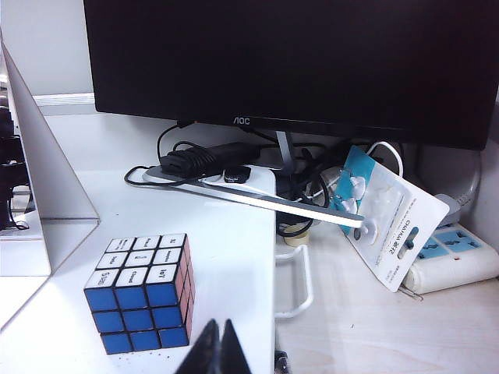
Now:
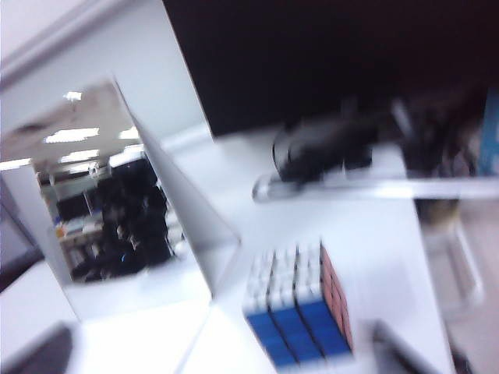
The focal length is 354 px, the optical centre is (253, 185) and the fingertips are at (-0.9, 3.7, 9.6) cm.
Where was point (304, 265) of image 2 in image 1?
[163, 255]
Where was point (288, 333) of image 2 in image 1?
[129, 316]
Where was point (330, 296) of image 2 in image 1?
[182, 284]
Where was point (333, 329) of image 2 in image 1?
[175, 316]
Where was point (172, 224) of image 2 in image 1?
[21, 190]
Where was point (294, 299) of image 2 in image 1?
[143, 285]
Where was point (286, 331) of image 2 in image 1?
[127, 314]
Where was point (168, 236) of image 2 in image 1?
[12, 201]
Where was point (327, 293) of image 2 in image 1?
[179, 281]
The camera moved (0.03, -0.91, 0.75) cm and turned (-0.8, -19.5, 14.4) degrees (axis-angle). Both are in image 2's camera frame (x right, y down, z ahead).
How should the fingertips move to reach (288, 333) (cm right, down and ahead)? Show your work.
Match in image 1: (129, 316)
Lens distortion: small
With the camera's turn undone = (129, 316) rotated by (0.8, 19.5, -14.4) degrees = (287, 316)
Disparity in y = 316 - 333 = -17 px
Pixels from centre = 316 - 185 = 131 px
Depth = (focal length * move down - pixels from centre * move ahead) / disparity = (354 * (-0.91) - 131 * 0.75) / (-17) = (-322.14 - 98.25) / (-17) = -420.39 / (-17) = 24.7 cm
Right of the camera = (x - centre x) * depth / focal length = (288 - 253) * 24.7 / 354 = 2.4 cm
Down from the camera = (y - centre y) * depth / focal length = (333 - 185) * 24.7 / 354 = 10.3 cm
Offset = (right, down, depth) - fingertips = (2.4, 10.3, 24.7) - (-0.9, 3.7, 9.6) = (3.3, 6.6, 15.1) cm
Is that point where the fingertips would close? no
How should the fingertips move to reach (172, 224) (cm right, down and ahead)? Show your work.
Match in image 1: (21, 190)
Lens distortion: small
With the camera's turn undone = (21, 190) rotated by (0.8, 19.5, -14.4) degrees = (172, 220)
Disparity in y = 220 - 224 = -4 px, too small to triangulate
Estimated depth: about 34.9 cm
Right of the camera = (x - centre x) * depth / focal length = (172 - 253) * 34.9 / 354 = -8.0 cm
Down from the camera = (y - centre y) * depth / focal length = (224 - 185) * 34.9 / 354 = 3.8 cm
Offset = (right, down, depth) - fingertips = (-8.0, 3.8, 34.9) - (-0.9, 3.7, 9.6) = (-7.1, 0.1, 25.3) cm
Is that point where the fingertips would close? no
